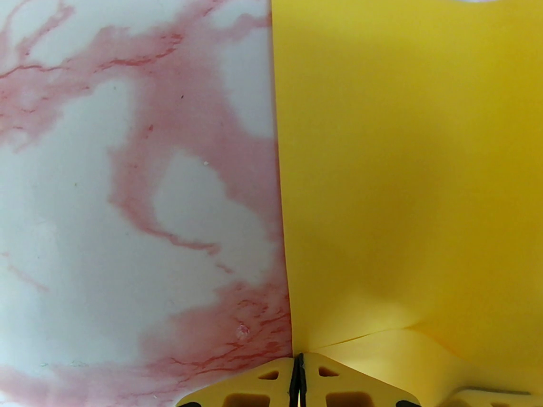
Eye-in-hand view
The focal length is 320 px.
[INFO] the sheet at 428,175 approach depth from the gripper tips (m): 0.014
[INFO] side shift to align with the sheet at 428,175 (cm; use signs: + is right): 4.2
